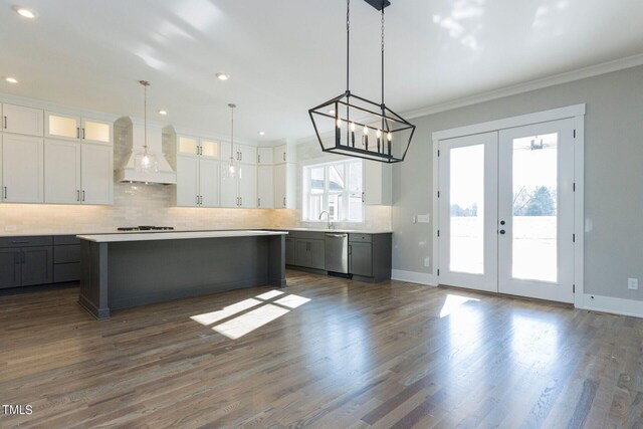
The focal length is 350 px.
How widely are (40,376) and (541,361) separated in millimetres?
3652

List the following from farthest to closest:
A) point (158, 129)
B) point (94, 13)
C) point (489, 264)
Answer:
point (158, 129) → point (489, 264) → point (94, 13)

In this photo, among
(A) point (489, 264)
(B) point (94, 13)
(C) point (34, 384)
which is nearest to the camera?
(C) point (34, 384)

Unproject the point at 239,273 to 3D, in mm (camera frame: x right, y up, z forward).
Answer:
(-1245, -901, 5332)

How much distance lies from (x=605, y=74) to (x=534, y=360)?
3.51m

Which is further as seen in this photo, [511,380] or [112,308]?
[112,308]

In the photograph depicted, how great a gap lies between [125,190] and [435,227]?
5.62 m

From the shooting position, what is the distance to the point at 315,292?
16.8ft

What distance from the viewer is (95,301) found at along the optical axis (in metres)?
3.87

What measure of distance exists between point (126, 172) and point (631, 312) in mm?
7398

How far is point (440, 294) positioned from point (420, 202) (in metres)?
1.58

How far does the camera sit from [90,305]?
3998mm

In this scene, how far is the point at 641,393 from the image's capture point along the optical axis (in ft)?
7.31

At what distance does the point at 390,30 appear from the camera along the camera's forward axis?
3.37 metres

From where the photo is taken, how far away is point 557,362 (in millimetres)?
2701

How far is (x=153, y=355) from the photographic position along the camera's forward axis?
2.80m

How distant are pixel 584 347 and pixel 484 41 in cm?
300

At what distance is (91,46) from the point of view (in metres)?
3.66

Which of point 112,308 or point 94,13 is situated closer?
point 94,13

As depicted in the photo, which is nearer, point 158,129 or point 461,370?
point 461,370

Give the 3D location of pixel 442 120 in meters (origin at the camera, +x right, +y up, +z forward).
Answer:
(1.92, 1.50, 5.57)

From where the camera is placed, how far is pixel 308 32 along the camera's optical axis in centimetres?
341

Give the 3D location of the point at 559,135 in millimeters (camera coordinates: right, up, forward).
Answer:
(3004, 1003, 4434)
